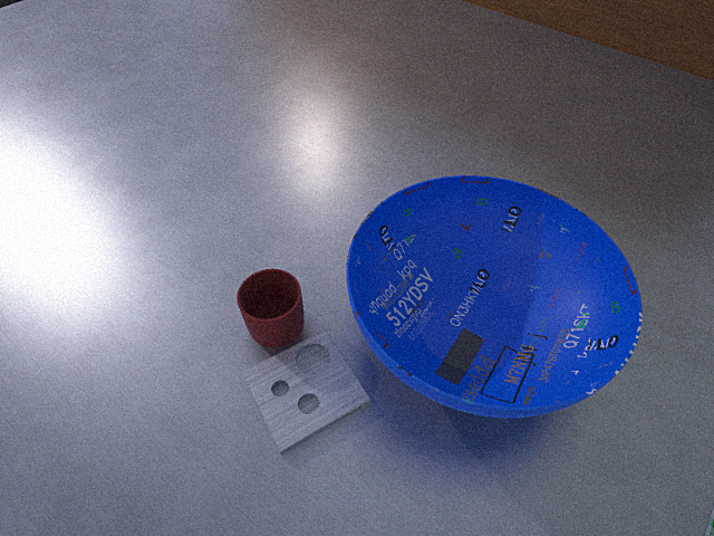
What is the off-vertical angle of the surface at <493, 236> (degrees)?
46°
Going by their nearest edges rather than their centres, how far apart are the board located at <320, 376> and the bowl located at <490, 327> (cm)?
4 cm
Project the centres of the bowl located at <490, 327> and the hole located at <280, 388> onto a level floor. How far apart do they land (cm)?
19 cm
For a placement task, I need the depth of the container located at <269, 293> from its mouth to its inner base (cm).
5 cm
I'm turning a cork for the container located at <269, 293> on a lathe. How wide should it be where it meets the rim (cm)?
5 cm
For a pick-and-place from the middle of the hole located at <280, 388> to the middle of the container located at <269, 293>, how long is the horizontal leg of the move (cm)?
7 cm
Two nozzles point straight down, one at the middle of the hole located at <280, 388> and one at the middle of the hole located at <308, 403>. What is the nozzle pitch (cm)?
3 cm
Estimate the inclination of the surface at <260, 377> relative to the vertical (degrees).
90°
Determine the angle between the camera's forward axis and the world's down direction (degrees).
38°
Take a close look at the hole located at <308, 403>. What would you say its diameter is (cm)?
2 cm
